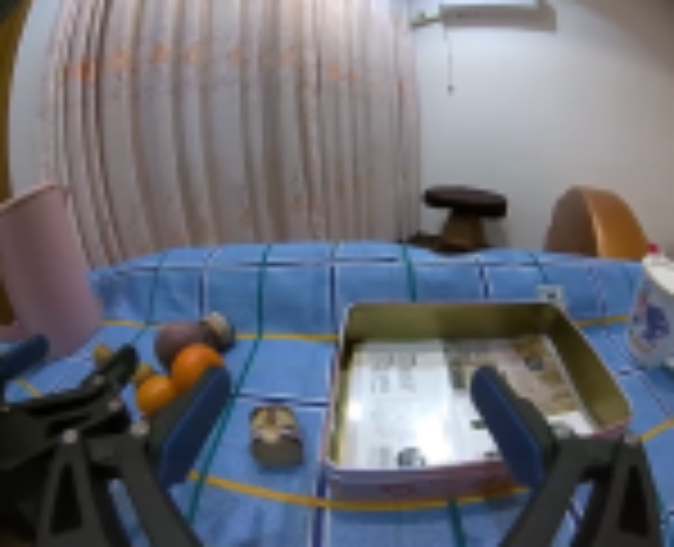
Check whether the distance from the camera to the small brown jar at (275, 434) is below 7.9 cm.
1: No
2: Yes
1
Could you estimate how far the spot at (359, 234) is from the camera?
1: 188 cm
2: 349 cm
1
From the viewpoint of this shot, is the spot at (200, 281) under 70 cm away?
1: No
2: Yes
2
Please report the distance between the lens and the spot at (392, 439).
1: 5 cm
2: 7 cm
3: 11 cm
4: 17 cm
4
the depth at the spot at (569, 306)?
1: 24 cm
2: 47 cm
1
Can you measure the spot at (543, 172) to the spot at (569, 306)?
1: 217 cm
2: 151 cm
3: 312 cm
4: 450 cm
1
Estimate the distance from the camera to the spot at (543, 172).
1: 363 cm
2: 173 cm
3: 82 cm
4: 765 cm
2
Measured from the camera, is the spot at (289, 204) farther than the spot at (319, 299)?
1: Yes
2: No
1
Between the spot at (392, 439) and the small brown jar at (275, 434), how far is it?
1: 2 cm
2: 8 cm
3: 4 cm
2
